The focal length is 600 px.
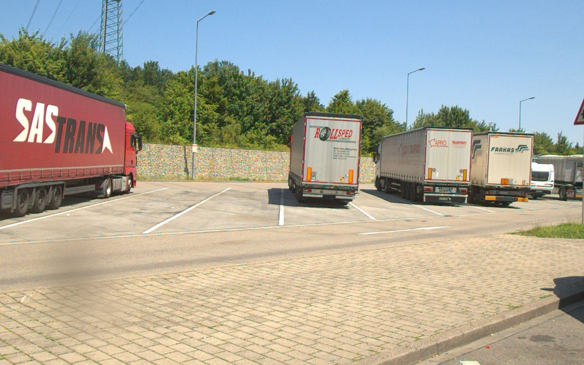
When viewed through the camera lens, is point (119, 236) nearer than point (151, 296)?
No

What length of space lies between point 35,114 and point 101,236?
219 inches

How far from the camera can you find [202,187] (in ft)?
129

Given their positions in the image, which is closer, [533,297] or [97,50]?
[533,297]

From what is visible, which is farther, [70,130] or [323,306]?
[70,130]

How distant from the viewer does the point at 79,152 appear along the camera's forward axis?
2196 cm

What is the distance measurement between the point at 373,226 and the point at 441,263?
29.3 ft

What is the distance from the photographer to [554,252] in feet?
39.0

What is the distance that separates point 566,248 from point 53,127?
50.3ft

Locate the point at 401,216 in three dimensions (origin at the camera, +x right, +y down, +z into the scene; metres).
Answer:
(4.40, 1.29, 24.24)

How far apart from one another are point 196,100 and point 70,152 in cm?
3174

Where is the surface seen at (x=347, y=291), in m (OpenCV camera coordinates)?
(0.69, 1.28, 7.42)

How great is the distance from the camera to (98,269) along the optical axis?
30.2 ft

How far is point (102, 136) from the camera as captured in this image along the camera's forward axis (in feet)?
81.0

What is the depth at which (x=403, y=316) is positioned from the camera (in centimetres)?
633

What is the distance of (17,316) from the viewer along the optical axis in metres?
5.78

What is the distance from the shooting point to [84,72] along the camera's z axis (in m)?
44.3

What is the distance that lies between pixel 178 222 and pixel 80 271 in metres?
9.06

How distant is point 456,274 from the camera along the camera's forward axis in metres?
8.91

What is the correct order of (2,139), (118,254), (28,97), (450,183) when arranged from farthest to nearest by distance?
(450,183) → (28,97) → (2,139) → (118,254)

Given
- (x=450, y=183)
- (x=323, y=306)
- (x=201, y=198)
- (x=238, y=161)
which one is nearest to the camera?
(x=323, y=306)

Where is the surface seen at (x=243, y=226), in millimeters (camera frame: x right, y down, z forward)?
(-1444, 1269, 18060)

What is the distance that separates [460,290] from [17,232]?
1105 cm
